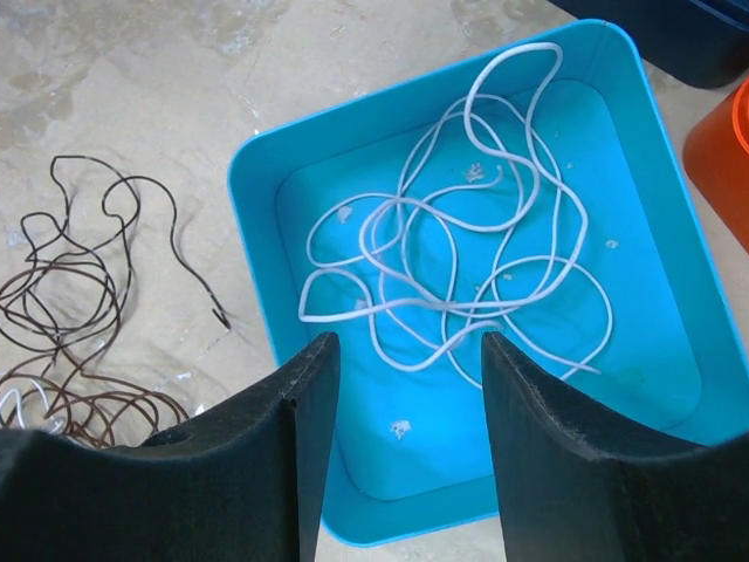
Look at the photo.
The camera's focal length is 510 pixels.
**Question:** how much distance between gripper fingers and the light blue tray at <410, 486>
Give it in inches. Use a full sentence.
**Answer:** The Euclidean distance from the gripper fingertips to the light blue tray is 5.6 inches.

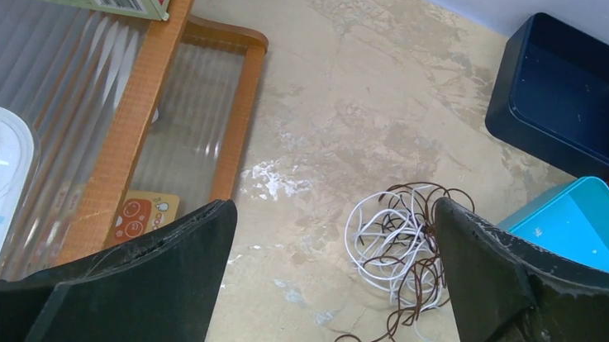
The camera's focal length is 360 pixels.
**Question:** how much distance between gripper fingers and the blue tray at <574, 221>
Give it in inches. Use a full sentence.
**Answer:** The Euclidean distance from the gripper fingertips to the blue tray at <574, 221> is 16.6 inches.

